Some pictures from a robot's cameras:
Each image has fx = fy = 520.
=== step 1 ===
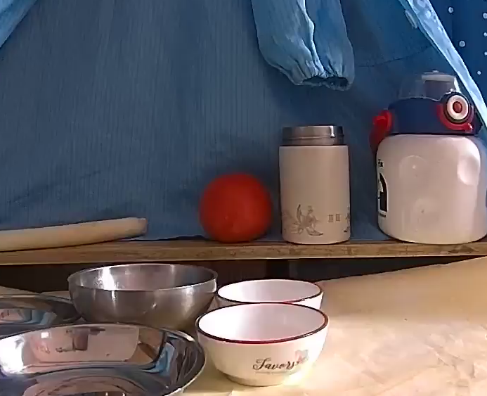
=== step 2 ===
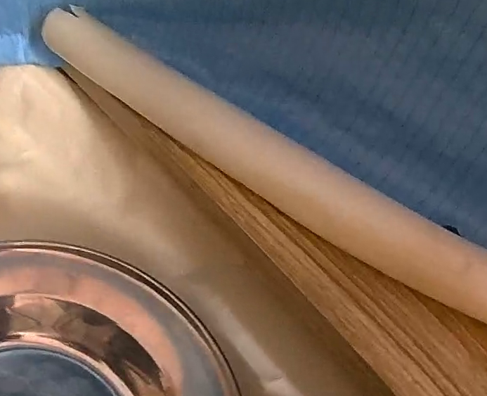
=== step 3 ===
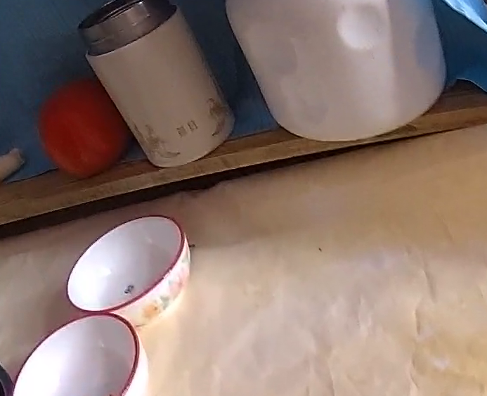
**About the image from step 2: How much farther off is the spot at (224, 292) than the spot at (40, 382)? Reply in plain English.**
The additional distance from the camera to the spot at (224, 292), beyond the spot at (40, 382), is 53 mm.

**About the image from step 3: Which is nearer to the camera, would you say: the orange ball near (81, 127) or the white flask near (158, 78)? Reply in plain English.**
Of the orange ball near (81, 127) and the white flask near (158, 78), nearest the camera position is the white flask.

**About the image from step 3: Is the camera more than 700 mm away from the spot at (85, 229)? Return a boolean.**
False

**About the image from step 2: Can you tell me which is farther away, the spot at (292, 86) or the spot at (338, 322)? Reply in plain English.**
Of the spot at (292, 86) and the spot at (338, 322), the one sitting further away is the spot at (292, 86).

